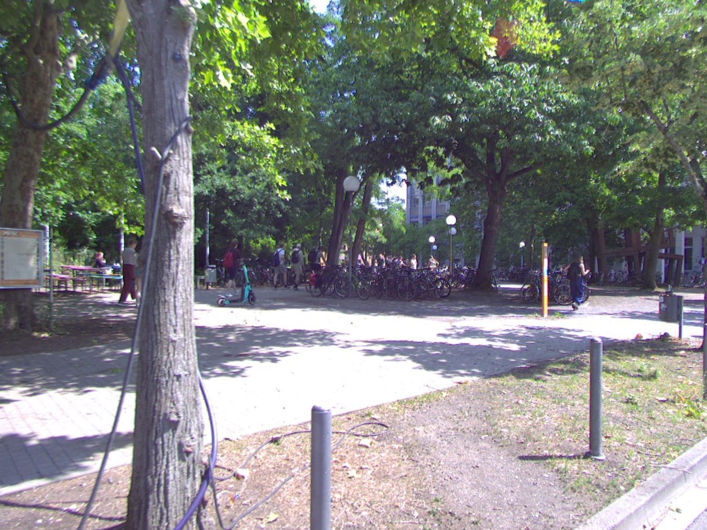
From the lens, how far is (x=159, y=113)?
2.39 m

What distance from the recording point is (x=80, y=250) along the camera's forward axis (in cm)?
2281

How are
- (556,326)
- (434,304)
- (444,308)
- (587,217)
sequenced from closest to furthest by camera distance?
1. (556,326)
2. (444,308)
3. (434,304)
4. (587,217)

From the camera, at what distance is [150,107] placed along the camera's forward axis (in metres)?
2.39

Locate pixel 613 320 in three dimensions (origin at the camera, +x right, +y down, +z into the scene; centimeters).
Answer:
(611, 126, 1234)

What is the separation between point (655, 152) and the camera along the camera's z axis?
349 inches

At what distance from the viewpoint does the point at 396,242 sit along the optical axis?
245ft

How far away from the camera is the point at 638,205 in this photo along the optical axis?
2444 centimetres

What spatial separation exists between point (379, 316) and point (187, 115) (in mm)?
9466

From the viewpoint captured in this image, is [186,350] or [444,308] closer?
[186,350]

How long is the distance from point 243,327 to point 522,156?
14557mm

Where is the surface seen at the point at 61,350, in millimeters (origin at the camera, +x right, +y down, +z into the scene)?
(-3995, 1125, 7054)

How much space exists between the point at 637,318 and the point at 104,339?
12065mm

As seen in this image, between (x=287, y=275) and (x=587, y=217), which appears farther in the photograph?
(x=587, y=217)

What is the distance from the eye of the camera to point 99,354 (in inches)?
265

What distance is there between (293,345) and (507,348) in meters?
3.29

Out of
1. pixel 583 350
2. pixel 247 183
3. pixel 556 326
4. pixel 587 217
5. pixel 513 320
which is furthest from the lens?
pixel 587 217

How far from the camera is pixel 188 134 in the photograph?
8.01ft

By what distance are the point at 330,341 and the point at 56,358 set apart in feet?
12.5

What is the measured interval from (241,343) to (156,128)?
590 centimetres

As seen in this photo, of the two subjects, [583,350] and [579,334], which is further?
[579,334]

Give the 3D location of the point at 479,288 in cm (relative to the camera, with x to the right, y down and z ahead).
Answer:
(531, 97, 2206)

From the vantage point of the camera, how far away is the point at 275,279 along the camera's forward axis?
2327cm
